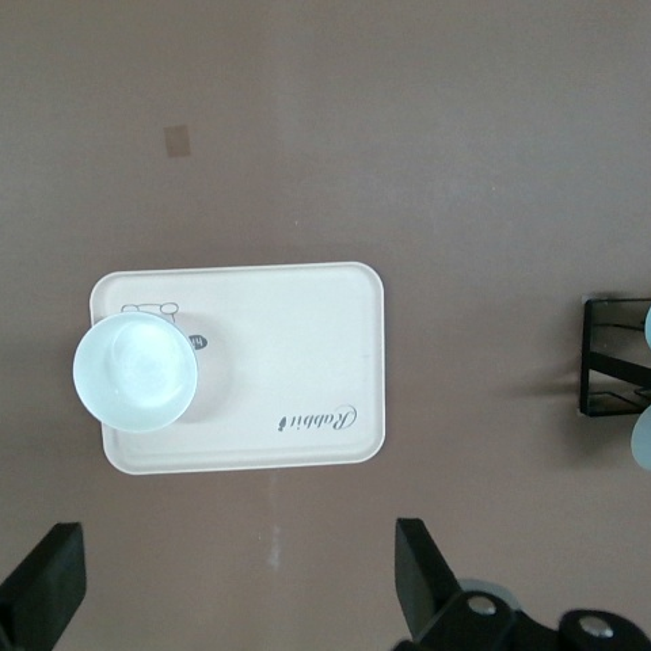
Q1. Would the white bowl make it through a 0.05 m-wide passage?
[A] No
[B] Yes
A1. A

